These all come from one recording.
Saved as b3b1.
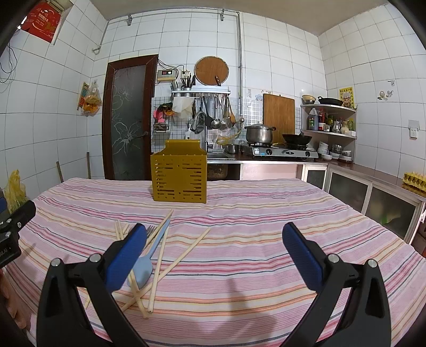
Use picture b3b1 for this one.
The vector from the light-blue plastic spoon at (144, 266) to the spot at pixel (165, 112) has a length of 5.2 feet.
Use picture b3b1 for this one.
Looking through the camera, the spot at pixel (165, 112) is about 5.0 feet away.
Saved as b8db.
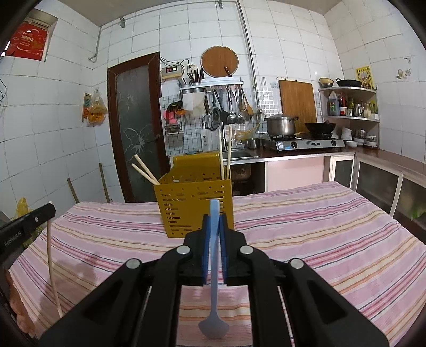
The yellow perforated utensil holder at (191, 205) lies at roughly 1.0 feet from the camera.
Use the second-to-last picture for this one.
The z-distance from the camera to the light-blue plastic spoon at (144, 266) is 0.6 feet.
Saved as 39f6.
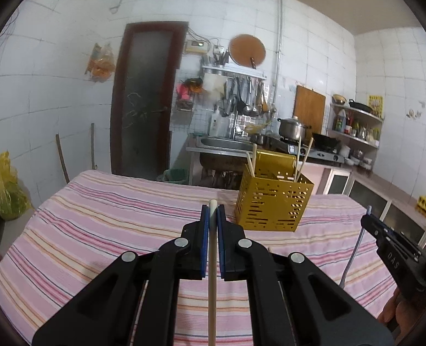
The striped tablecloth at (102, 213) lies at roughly 1.0 feet from the camera.
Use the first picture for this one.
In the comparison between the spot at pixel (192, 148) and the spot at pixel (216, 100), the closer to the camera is the spot at pixel (192, 148).
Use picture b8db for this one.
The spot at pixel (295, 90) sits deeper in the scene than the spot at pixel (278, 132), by 0.8 feet.
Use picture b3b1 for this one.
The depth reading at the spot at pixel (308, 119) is 5.6 feet.
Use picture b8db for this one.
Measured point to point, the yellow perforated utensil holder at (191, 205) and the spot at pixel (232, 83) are 4.6 feet apart.
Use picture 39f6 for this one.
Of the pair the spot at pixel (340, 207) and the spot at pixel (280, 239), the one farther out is the spot at pixel (340, 207).
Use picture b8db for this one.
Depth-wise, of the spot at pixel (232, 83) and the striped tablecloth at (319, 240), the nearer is the striped tablecloth at (319, 240).
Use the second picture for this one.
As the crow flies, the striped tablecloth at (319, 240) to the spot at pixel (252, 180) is 3.3 feet.
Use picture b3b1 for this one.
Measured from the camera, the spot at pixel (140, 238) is 0.3 feet away.
